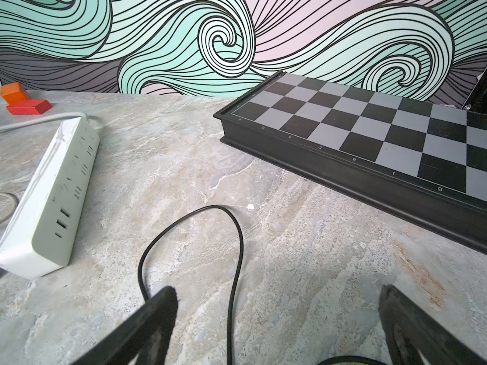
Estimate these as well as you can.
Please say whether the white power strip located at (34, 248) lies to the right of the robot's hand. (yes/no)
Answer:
no
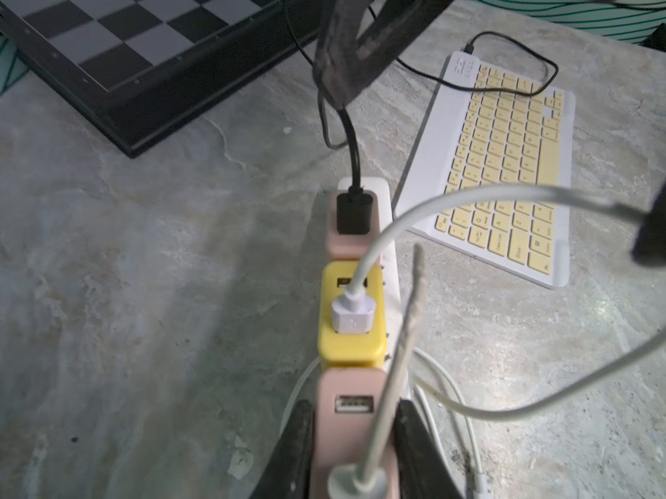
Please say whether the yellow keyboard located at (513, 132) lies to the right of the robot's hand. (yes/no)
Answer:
yes
